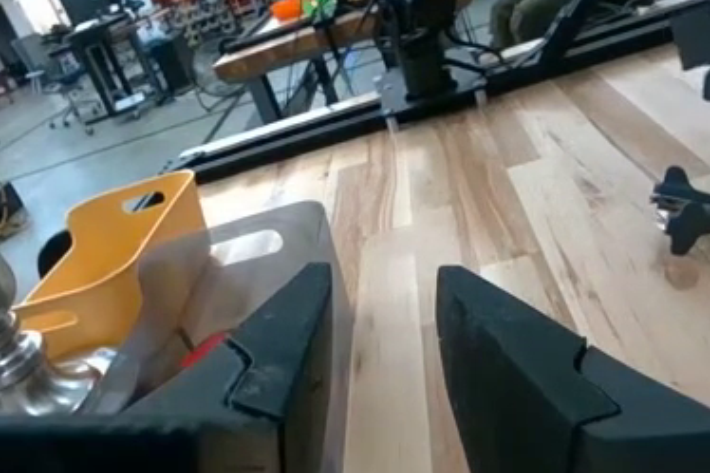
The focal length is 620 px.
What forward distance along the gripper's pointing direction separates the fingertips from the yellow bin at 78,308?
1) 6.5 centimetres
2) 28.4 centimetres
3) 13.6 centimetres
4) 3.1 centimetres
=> 2
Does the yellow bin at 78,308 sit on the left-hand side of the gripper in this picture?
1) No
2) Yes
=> 2
